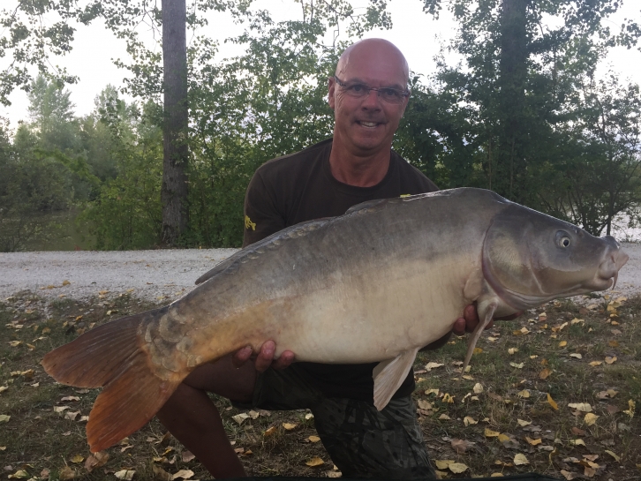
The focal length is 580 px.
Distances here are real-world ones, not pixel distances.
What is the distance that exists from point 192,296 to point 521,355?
9.03 feet

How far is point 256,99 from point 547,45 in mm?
4833

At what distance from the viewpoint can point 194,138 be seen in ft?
32.3

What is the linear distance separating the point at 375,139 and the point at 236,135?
8.09 meters

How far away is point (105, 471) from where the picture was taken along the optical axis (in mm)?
2417

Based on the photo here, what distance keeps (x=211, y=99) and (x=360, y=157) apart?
26.3 feet

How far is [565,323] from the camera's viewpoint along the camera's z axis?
168 inches

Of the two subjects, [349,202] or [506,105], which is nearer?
[349,202]

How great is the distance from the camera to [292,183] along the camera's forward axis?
226cm

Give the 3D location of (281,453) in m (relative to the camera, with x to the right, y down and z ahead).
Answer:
(-0.18, 0.97, 2.62)

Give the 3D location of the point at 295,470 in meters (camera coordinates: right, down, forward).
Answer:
(-0.11, 1.00, 2.49)

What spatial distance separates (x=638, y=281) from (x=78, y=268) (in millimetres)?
6433

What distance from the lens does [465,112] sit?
925 centimetres

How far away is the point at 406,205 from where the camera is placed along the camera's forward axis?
5.42 feet

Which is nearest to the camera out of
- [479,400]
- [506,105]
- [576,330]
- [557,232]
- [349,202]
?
[557,232]

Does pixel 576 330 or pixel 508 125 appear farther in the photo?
pixel 508 125

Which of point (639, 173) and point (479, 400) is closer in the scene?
point (479, 400)

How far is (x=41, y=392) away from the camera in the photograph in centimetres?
322

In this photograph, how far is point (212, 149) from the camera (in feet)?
32.6

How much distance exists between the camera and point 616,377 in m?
3.28

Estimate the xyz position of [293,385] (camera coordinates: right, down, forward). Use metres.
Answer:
(-0.10, 0.53, 2.10)

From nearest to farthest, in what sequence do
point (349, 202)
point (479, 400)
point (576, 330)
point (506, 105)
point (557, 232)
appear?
1. point (557, 232)
2. point (349, 202)
3. point (479, 400)
4. point (576, 330)
5. point (506, 105)

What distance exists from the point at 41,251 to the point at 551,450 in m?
9.02
